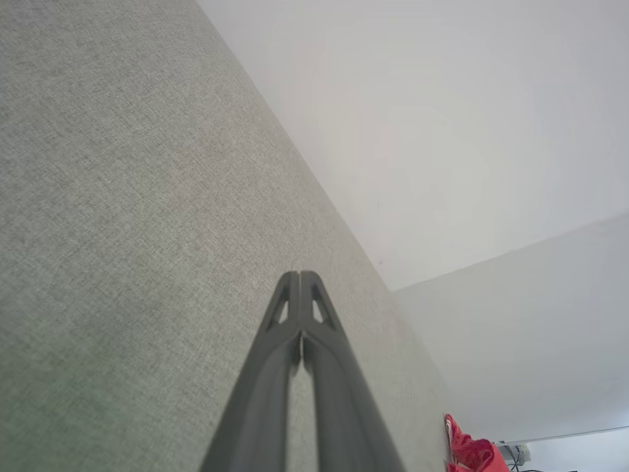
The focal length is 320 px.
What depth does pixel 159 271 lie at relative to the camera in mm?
167

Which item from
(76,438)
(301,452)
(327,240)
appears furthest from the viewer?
(327,240)

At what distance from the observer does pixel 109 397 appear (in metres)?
0.131

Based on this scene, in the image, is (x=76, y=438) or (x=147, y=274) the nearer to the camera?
(x=76, y=438)

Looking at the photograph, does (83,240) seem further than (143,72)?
No

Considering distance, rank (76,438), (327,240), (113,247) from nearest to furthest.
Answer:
(76,438)
(113,247)
(327,240)

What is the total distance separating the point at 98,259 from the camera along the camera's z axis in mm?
144

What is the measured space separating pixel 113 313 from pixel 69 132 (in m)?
0.093

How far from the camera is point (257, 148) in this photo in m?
0.303

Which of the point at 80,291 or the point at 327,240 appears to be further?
the point at 327,240

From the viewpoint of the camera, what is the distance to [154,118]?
202 millimetres

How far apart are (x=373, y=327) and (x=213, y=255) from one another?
242 millimetres

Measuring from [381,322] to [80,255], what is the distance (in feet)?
1.141

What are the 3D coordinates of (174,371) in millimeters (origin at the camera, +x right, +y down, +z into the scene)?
(-69, 67, 157)

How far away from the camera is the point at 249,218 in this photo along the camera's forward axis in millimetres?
247

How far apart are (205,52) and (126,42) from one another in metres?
0.106

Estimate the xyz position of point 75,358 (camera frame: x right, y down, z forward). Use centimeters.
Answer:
(-9.7, 5.0, 12.5)

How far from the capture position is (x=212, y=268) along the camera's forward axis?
0.197 m

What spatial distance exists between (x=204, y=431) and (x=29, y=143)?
0.160 meters

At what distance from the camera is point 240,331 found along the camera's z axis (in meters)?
0.198

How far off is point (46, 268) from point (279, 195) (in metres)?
0.198

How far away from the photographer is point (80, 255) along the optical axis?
138 millimetres

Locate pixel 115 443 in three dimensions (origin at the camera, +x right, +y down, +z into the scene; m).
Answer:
(-0.082, 0.086, 0.128)
